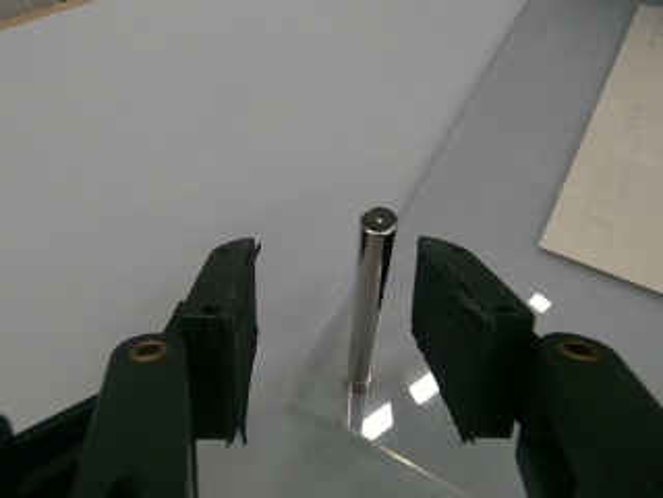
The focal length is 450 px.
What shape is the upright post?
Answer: A thin cylinder.
Looking at this photo, would you say point (661, 61) is nearer to the camera than point (465, 237)? True or false?
Answer: false
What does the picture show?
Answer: A dark two-fingered gripper is open around a shiny metal post standing at the corner of a clear sheet, with a beige card off to the right.
Which of point (309, 50) and point (289, 183) is at the front, depth-wise?
Answer: point (289, 183)
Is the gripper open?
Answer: Yes, it's open.
Looking at this photo, what's the depth of the card at (647, 177) in centimeters?
Answer: 17.2 cm
